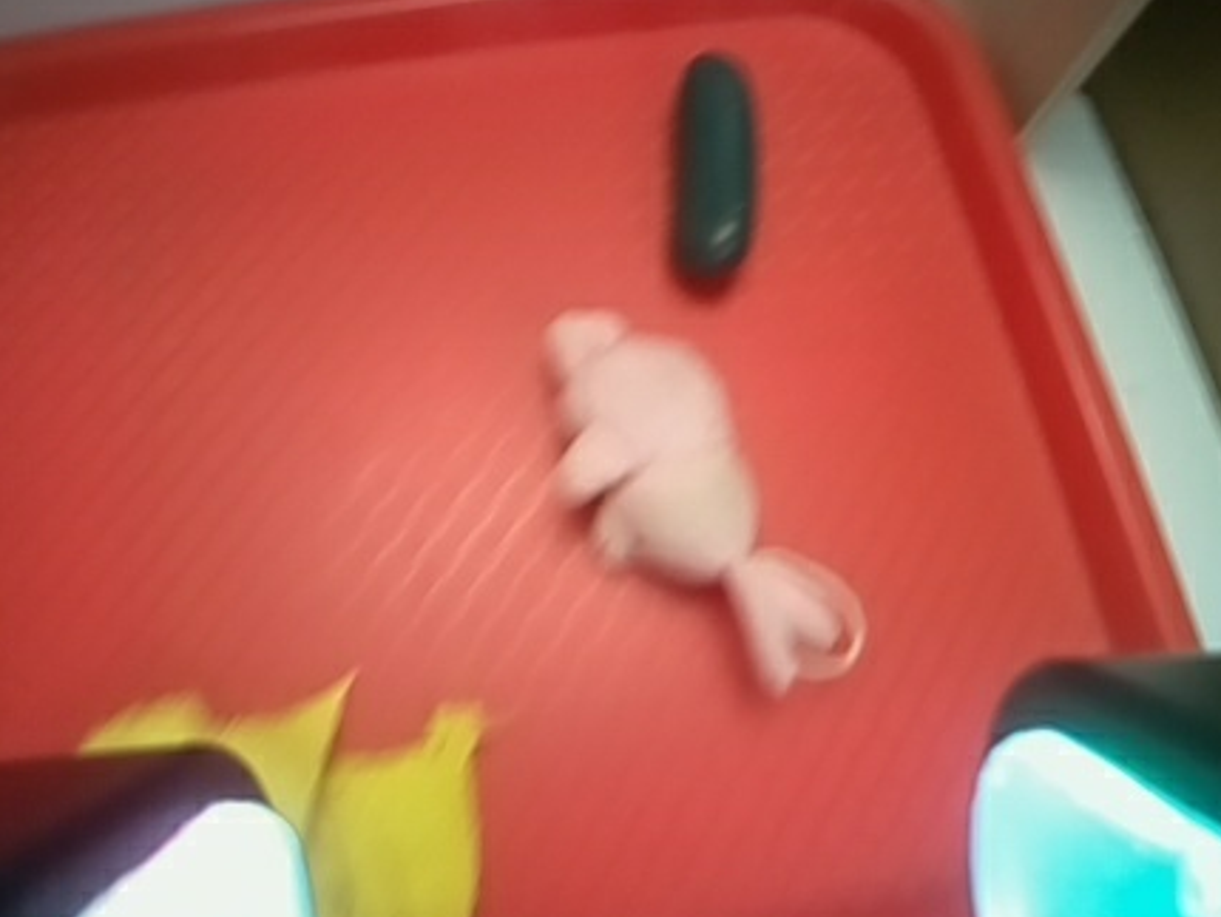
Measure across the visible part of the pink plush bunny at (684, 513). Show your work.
Actual size ≈ 11.2 cm
Edges: (563, 313), (791, 687)
Apparent size = sqrt((791 - 563)^2 + (687 - 313)^2) = 438 px
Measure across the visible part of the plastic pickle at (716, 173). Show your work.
Actual size ≈ 2.4 cm
Edges: (674, 172), (759, 176)
Apparent size = sqrt((759 - 674)^2 + (176 - 172)^2) = 85 px
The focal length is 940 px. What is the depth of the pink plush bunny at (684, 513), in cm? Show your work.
Depth = focal length * actual size / apparent size = 940 * 11.2 / 438 = 24.0 cm
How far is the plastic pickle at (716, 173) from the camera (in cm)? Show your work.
Depth = focal length * actual size / apparent size = 940 * 2.4 / 85 = 26.5 cm
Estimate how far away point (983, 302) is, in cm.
28.5
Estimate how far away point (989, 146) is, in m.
0.28
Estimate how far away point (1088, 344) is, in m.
0.27
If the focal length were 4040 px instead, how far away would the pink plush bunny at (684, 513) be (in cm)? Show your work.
Depth = focal length * actual size / apparent size = 4040 * 11.2 / 438 = 103.3 cm
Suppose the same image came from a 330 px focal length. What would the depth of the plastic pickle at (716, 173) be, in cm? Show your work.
Depth = focal length * actual size / apparent size = 330 * 2.4 / 85 = 9.3 cm
